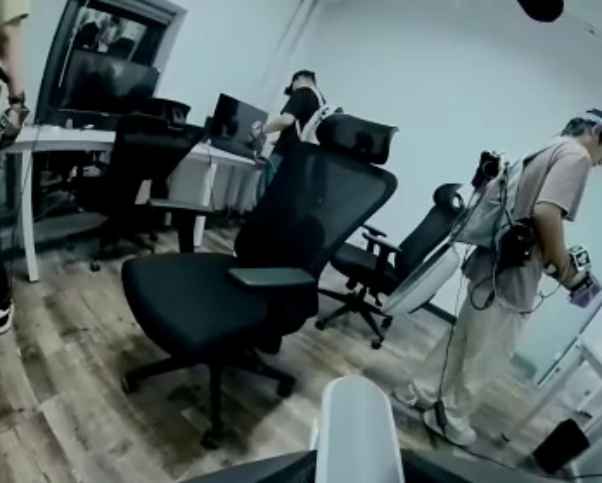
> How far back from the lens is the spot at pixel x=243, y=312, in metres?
About 0.728 m.
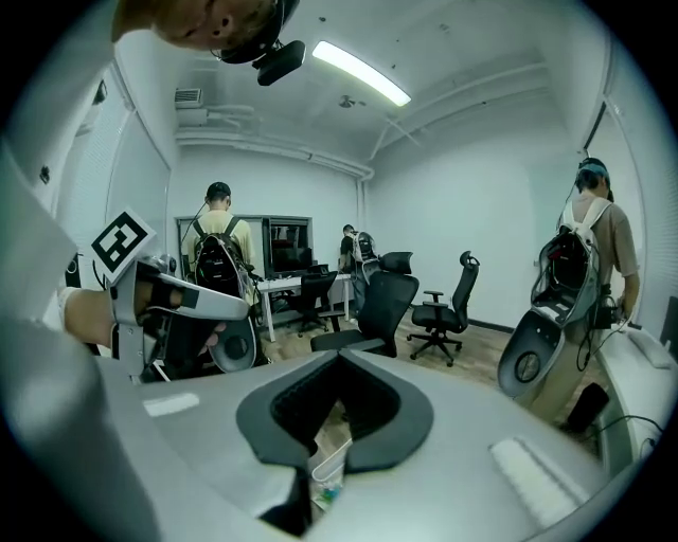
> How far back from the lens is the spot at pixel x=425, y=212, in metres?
About 2.437 m.
